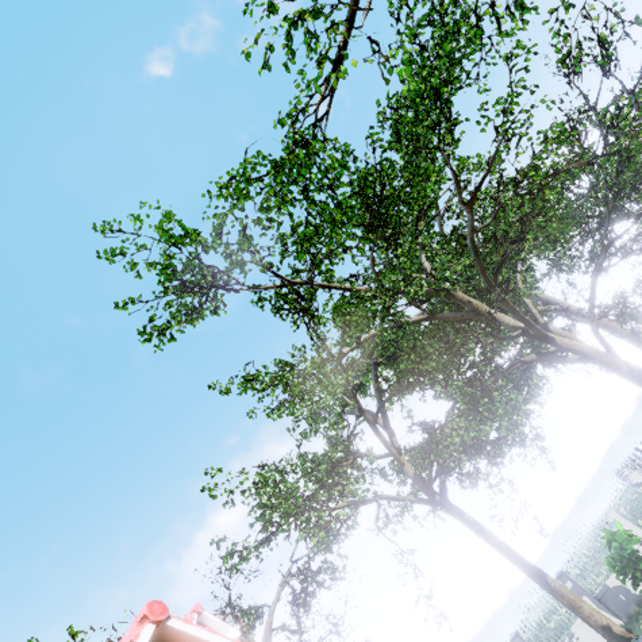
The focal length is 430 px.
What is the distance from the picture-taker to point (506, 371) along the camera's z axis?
17220mm

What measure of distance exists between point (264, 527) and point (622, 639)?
1286 centimetres

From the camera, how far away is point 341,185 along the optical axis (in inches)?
420

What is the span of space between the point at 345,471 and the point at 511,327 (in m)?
10.8

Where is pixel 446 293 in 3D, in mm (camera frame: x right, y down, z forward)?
(5233, -1156, 18753)

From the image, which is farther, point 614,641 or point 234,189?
point 614,641

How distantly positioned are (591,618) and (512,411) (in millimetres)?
9259

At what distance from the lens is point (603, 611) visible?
1795cm

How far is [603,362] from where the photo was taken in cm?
1575

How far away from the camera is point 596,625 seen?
1629cm

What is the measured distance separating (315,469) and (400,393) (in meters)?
5.81

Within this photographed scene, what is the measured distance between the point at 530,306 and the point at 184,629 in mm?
21399

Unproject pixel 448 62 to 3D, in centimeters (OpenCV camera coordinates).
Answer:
(368, -759, 1300)

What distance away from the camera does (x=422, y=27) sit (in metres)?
10.6

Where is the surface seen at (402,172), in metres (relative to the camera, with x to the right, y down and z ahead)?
(3.15, -5.90, 17.42)

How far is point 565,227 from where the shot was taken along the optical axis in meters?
18.6

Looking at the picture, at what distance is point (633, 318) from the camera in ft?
73.4

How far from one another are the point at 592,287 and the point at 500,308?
12.4 feet

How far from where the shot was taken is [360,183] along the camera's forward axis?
58.8 ft
